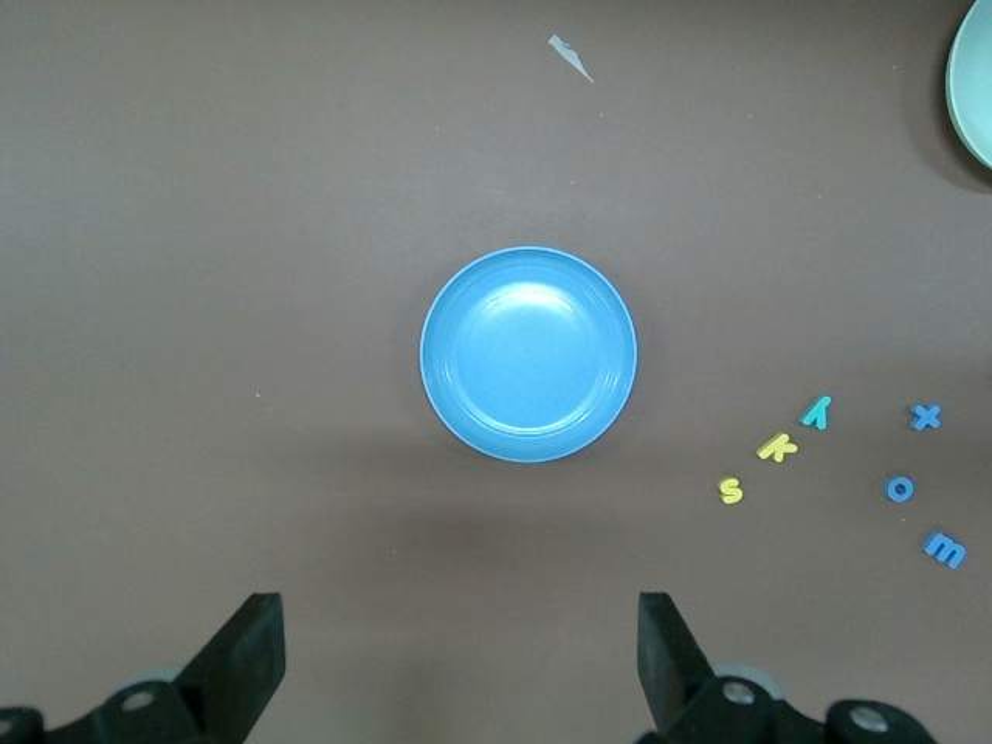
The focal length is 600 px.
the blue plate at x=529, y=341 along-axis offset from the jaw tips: 16.0 in
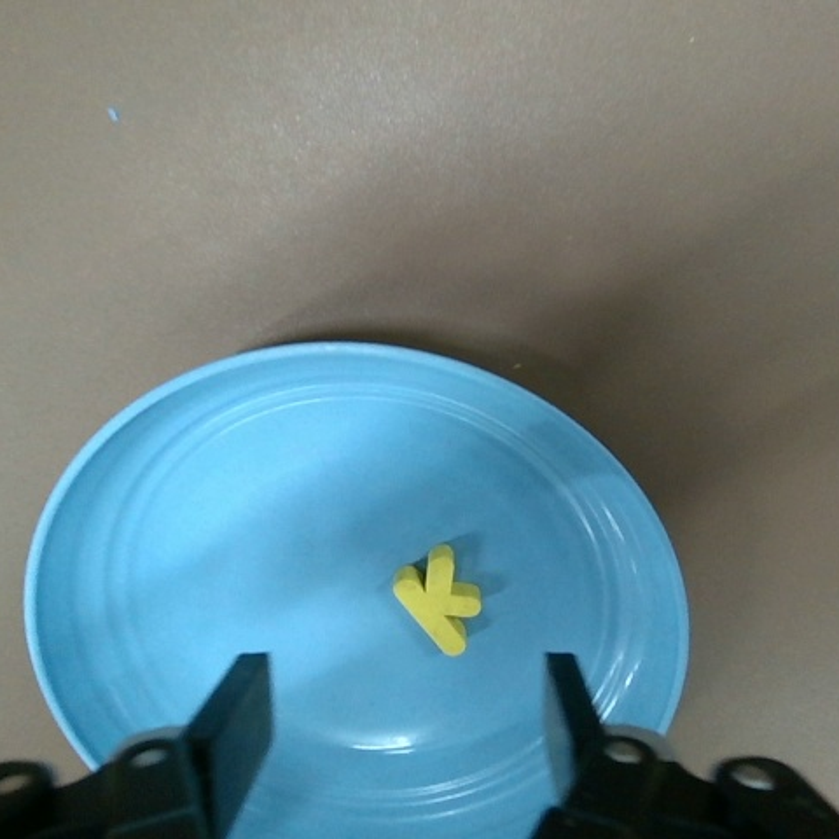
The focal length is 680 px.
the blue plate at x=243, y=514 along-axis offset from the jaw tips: 1.9 in
